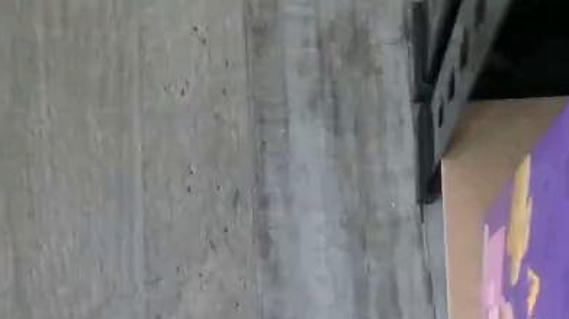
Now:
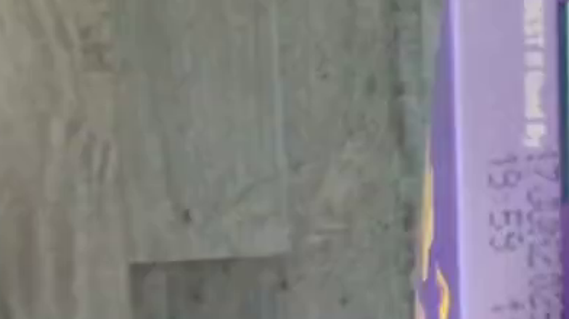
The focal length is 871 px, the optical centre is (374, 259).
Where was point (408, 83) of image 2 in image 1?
[273, 195]
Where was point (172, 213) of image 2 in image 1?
out of view
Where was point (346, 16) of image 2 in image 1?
[211, 130]
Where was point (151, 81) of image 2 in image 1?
[7, 196]
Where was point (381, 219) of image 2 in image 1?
out of view
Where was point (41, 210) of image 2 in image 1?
out of view
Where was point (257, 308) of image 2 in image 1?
out of view
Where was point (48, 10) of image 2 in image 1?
out of view
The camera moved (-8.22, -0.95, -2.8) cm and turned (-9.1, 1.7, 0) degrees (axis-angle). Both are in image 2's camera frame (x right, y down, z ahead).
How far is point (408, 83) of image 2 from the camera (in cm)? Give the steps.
Same point in image 1: (273, 195)
Lens distortion: small
Without the rotation = (273, 195) rotated by (9.1, -1.7, 0) degrees = (244, 53)
Parallax in x = 244 − 408 = -164 px
Pixels from centre = 244 − 374 = -130 px
Depth = (focal length × move right − pixels from centre × move ahead) / parallax = (871 × (-8.22) − (-130) × (-2.8)) / (-164) = (-7159.62 − 364) / (-164) = -7523.62 / (-164) = 45.9 cm
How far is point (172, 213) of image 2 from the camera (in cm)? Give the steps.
Same point in image 1: out of view, so can't triangulate
Estimated depth ≈ 45.7 cm
